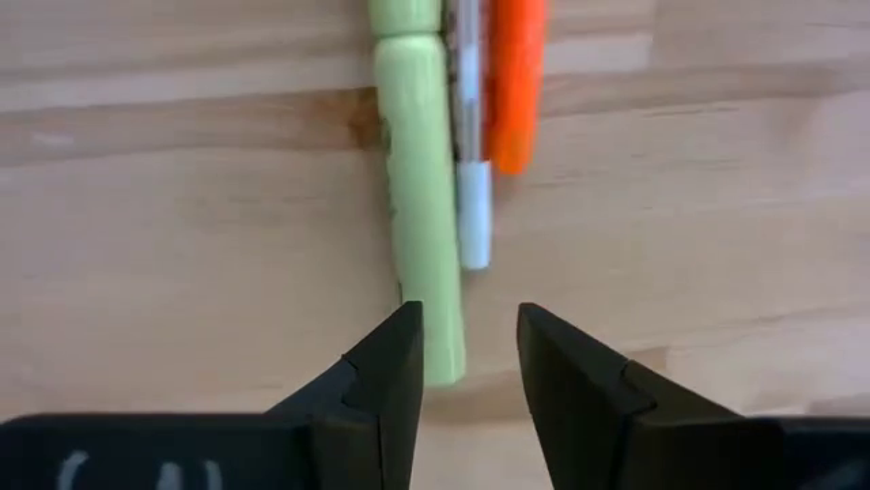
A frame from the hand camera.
Fingertips to the orange marker at (509,74): how far?
A. 13.0 centimetres
B. 3.5 centimetres
C. 6.7 centimetres
D. 25.0 centimetres
C. 6.7 centimetres
